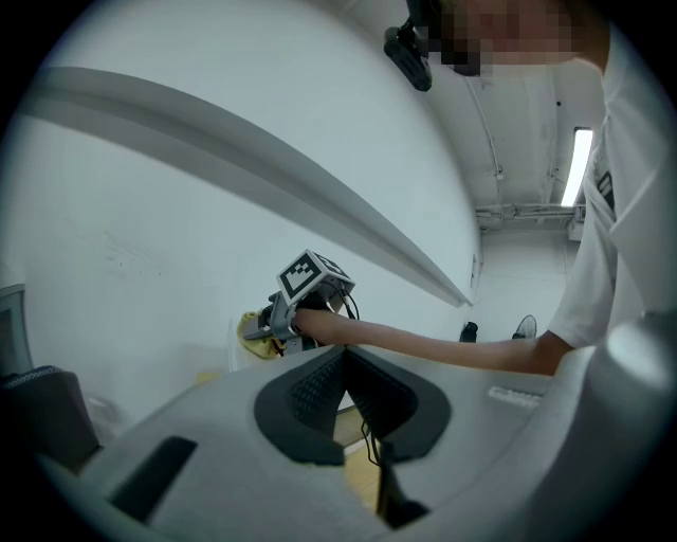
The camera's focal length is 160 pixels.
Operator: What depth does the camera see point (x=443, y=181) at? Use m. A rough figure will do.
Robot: It's roughly 1.07 m from the lens.
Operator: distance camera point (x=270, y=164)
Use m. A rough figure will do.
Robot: About 0.49 m.
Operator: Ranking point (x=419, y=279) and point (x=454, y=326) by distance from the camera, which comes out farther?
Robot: It's point (x=454, y=326).
